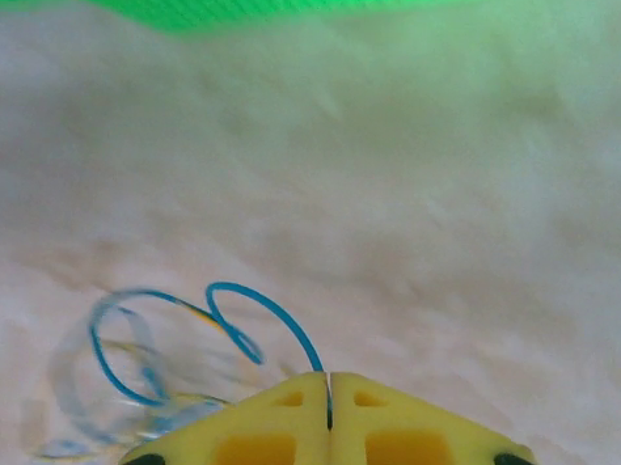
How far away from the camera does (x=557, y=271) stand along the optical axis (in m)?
0.172

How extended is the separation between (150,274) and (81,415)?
0.240 feet

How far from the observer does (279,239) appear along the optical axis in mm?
219

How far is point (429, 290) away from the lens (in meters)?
0.189

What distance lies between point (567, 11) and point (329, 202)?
11.6 centimetres

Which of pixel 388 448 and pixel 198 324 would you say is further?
pixel 198 324

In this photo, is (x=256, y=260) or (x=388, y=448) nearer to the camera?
(x=388, y=448)

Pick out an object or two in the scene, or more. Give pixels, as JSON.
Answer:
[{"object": "blue cable", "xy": [277, 308]}]

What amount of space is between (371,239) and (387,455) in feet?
0.433

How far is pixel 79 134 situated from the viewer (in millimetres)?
282

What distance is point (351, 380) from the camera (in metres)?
0.087

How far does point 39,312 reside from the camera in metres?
0.270

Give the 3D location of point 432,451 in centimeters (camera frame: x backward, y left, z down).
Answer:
(-7.1, -1.7, 3.0)

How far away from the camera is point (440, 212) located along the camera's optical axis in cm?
19.2

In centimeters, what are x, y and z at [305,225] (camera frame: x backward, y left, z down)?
(-21.5, 0.2, -0.3)

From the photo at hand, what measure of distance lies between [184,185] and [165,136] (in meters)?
0.030

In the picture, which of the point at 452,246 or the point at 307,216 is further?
the point at 307,216

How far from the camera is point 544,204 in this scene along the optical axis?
17.7cm
